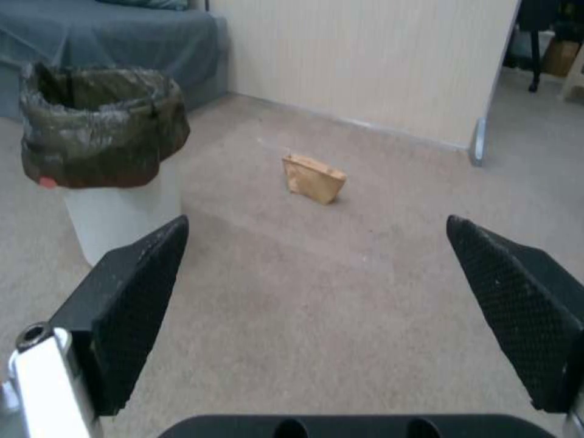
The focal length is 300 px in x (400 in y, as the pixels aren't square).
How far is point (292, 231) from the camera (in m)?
0.75
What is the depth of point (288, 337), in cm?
53.3
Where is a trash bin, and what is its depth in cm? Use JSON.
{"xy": [101, 145], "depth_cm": 46.6}
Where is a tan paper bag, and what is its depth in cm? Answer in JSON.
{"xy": [312, 179], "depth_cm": 87.0}
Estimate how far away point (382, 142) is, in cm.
128.0
